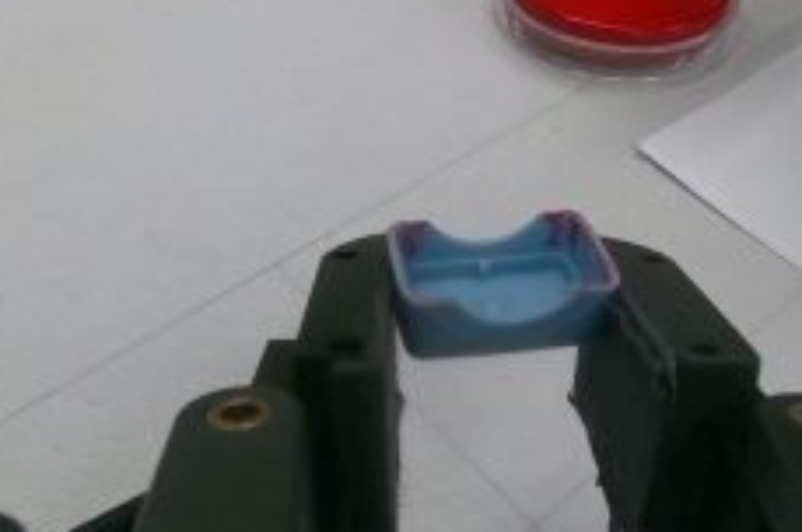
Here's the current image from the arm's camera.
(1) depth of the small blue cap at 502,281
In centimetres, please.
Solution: 11.1 cm
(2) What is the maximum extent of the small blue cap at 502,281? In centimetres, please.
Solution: 3.0 cm
